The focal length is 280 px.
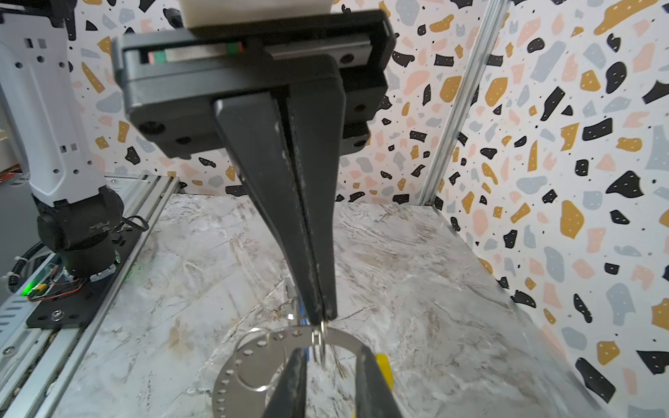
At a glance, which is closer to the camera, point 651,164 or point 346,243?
point 651,164

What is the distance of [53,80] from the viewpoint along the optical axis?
0.986 feet

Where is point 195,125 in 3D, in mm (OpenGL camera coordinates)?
(-50, 28, -99)

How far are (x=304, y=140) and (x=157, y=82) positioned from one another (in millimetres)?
49

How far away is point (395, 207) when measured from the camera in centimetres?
81.0

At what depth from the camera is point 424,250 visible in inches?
26.28

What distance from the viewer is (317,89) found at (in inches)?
3.75

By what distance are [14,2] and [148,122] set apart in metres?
0.33

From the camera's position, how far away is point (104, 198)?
39.1 centimetres

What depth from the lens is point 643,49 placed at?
16.30 inches

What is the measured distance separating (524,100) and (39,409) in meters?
0.90

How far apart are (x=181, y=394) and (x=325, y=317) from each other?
345mm

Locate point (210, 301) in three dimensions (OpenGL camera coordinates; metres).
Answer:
(-0.201, -0.139, -0.450)

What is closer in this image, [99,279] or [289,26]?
[289,26]

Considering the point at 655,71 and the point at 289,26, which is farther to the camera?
the point at 655,71

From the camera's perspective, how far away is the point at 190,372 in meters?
0.36

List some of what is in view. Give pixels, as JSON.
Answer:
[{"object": "yellow sleeve", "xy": [383, 369]}, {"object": "small ring", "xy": [318, 344]}]

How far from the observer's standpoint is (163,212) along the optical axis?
1.981 ft
